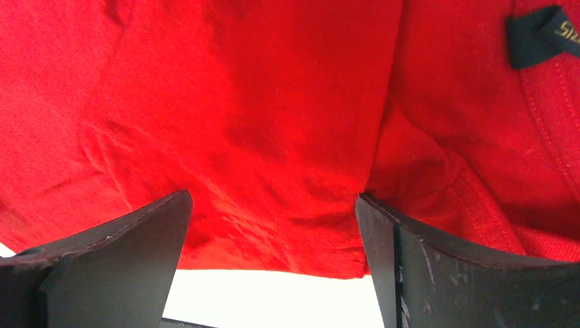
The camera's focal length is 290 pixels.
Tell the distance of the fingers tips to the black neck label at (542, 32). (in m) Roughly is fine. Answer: 0.12m
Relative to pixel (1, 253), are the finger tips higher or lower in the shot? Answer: higher
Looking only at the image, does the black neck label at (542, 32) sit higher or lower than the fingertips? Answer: higher
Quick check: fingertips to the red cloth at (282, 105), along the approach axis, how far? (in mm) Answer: 23mm
